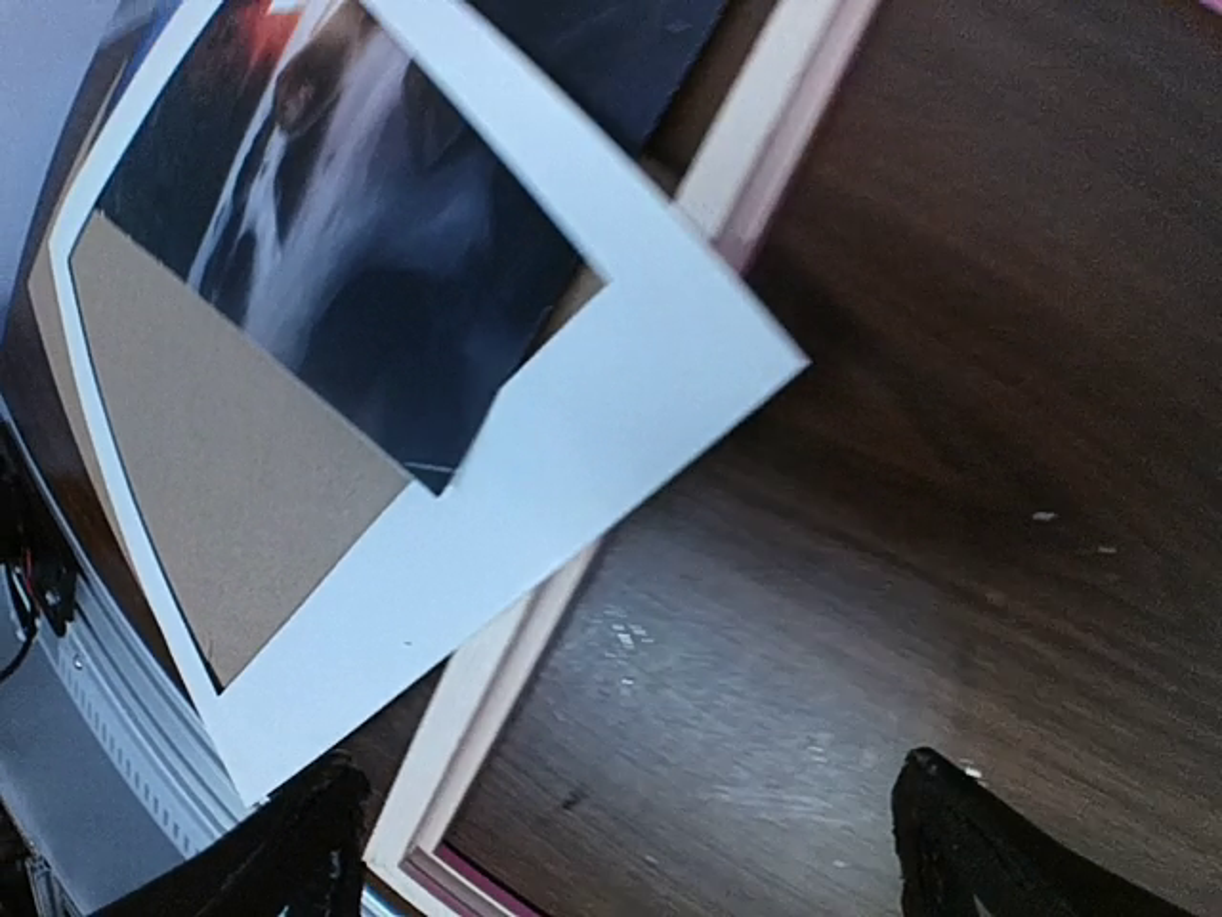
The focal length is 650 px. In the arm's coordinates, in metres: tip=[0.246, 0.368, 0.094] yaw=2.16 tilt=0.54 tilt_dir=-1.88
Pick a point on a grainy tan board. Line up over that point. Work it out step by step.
Grainy tan board: pixel (256, 486)
Where the gripper would land: (737, 652)
Offset right in the picture: about -0.185 m
Offset up in the picture: about 0.045 m
Picture right, in the arm's axes = (cos(yaw), sin(yaw)) = (cos(2.16), sin(2.16)) = (-0.556, 0.831)
Picture up, in the arm's axes = (-sin(yaw), cos(yaw)) = (-0.831, -0.556)
Move = offset right * picture right + offset up * picture up = -0.185 * (-0.556, 0.831) + 0.045 * (-0.831, -0.556) = (0.065, -0.179) m
Goal = tip + move = (0.246, 0.368) + (0.065, -0.179) = (0.311, 0.189) m
Length of the move = sqrt(0.065^2 + (-0.179)^2) = 0.190 m
Lined up before the move (within 0.02 m)? 0.190 >= 0.02, so no
